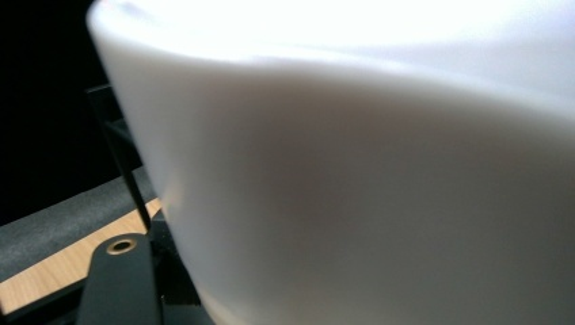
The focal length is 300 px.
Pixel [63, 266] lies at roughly 0.506m from the camera.
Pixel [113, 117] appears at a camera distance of 0.417m.
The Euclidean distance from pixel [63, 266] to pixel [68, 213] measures 0.984m.
